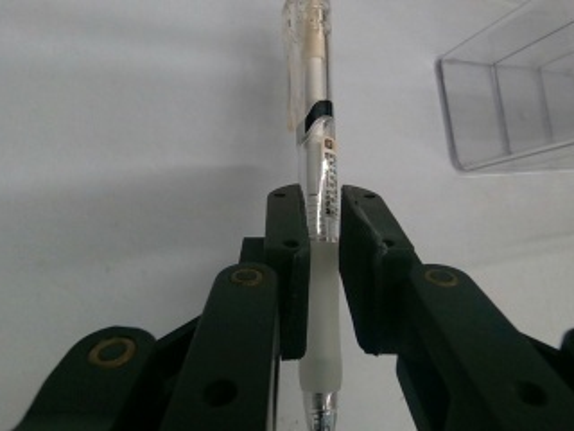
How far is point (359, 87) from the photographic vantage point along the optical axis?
16.9 cm

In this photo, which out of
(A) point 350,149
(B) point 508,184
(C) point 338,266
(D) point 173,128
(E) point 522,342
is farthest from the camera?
(B) point 508,184

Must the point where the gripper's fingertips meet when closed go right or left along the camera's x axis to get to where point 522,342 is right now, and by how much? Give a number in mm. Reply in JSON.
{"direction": "right", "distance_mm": 24}

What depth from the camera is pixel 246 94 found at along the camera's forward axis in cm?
14.5

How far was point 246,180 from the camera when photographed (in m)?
0.142

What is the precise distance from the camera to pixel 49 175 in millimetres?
116

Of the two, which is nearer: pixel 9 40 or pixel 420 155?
pixel 9 40

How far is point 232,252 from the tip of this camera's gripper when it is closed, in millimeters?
41

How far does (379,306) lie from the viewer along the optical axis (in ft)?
0.267

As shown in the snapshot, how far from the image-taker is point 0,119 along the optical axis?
0.112 meters

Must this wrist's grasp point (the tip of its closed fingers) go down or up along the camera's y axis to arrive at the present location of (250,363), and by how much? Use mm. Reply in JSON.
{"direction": "down", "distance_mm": 19}

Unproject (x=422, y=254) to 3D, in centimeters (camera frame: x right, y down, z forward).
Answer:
(6.1, 1.7, 17.3)

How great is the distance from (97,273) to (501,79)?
220 millimetres

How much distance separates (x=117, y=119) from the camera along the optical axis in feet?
0.411

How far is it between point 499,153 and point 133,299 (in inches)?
7.47

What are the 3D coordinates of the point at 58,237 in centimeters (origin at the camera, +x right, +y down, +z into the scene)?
(-6.7, 0.7, 11.4)

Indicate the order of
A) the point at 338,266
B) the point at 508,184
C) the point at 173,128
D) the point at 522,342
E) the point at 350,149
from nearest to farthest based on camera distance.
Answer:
the point at 522,342, the point at 338,266, the point at 173,128, the point at 350,149, the point at 508,184

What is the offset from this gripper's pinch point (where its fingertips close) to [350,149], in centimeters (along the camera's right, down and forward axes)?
(1.5, -2.9, 5.2)

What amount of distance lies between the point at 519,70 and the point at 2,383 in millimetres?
272

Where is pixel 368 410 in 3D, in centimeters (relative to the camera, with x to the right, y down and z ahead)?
(3.2, 7.7, 15.2)

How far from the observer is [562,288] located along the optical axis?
0.214 meters

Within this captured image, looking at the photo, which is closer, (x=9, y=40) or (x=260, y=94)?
(x=9, y=40)

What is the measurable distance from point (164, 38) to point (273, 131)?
49 millimetres

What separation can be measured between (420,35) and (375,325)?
0.527ft

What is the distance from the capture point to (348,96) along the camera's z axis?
166 mm

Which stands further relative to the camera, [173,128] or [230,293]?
[173,128]

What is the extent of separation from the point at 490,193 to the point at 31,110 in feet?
0.652
